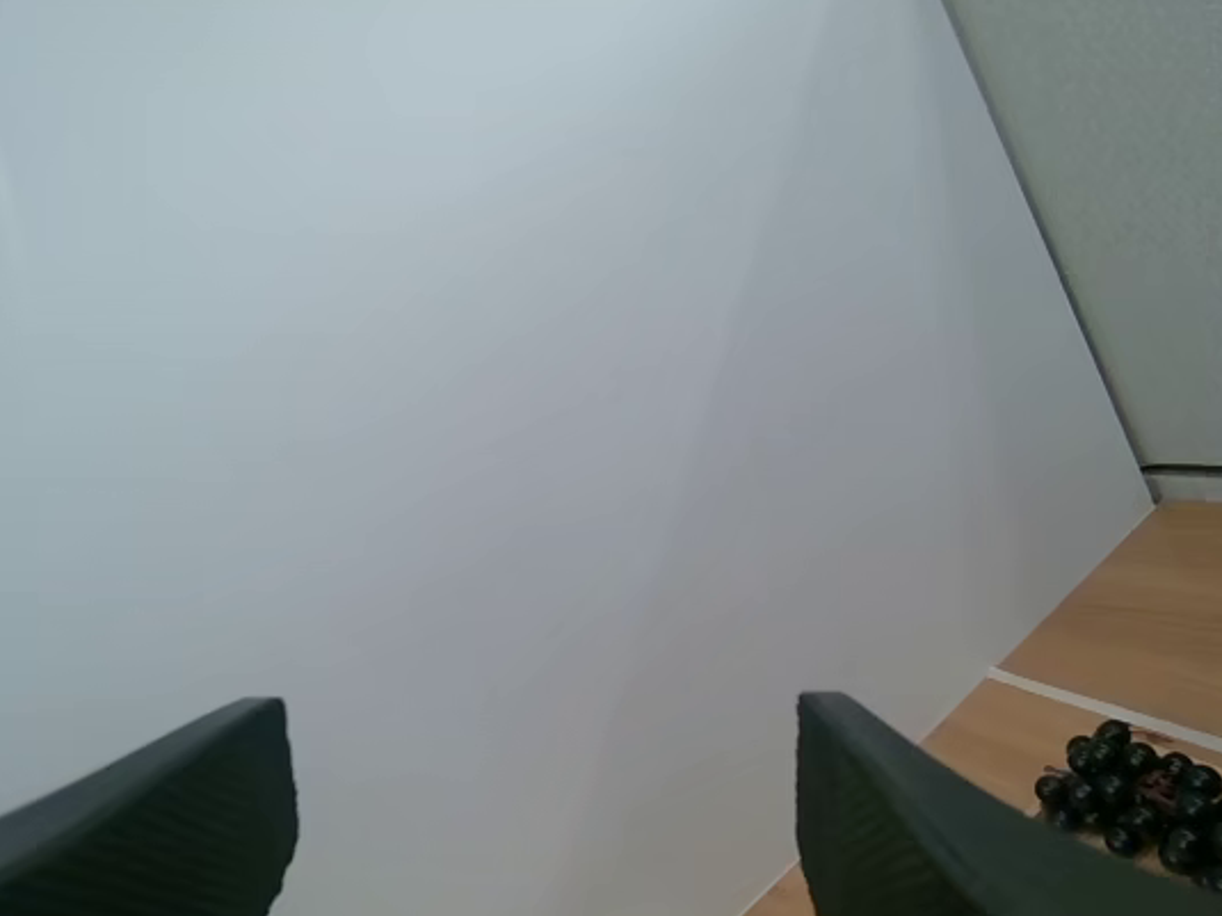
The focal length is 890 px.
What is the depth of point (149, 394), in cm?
50.6
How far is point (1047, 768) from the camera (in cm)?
66.8
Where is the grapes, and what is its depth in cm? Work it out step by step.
Position in the image: (1159, 812)
Opposite edges: (1153, 854), (1196, 760)
Span in the image = √((1196 − 1153)² + (854 − 760)²) = 103 px
Actual span ≈ 6.5 cm
Depth = focal length × actual span ÷ span in the image = 890 × 6.5 ÷ 103 = 56.2 cm
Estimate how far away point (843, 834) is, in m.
0.10
